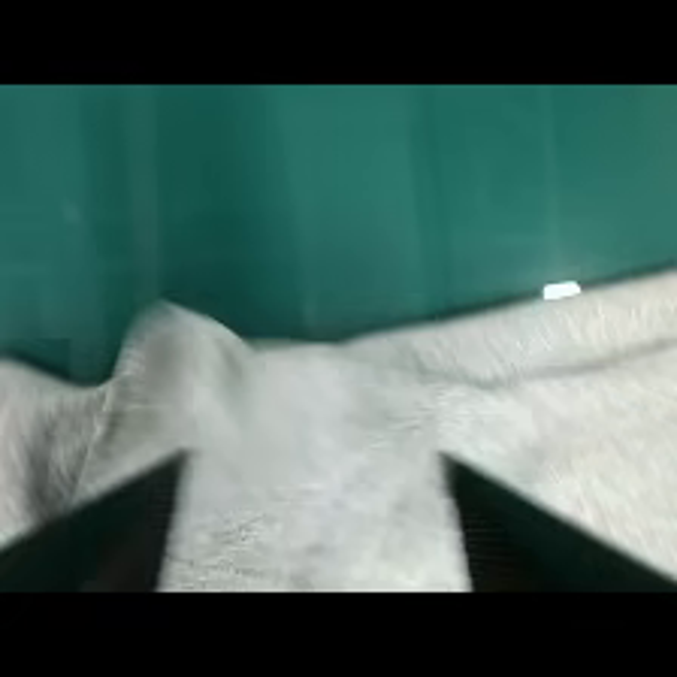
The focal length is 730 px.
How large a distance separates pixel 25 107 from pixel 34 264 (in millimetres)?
56

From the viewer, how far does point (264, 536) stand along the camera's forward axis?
11.02 inches

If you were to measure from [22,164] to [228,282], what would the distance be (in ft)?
0.275

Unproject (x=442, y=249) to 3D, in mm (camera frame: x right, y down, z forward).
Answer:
(55, -44, 315)

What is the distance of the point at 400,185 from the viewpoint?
1.018ft

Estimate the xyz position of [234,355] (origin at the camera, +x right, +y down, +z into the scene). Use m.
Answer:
(-0.031, 0.002, 0.278)

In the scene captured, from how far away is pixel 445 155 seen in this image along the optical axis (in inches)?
12.57

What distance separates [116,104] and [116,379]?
0.103 m

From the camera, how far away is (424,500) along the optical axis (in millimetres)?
304

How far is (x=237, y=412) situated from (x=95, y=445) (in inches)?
2.08

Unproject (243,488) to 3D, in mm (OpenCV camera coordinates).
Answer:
(-28, 53, 277)

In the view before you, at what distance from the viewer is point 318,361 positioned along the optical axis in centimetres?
28.9

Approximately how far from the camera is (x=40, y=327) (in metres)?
0.257

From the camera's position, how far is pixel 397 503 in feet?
0.985

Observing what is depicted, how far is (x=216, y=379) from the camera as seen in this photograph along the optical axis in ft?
0.899

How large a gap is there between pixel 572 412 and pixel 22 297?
0.780ft

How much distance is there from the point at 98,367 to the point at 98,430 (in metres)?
0.023

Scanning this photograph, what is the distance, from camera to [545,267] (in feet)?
1.097

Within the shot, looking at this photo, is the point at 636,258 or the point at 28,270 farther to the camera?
the point at 636,258
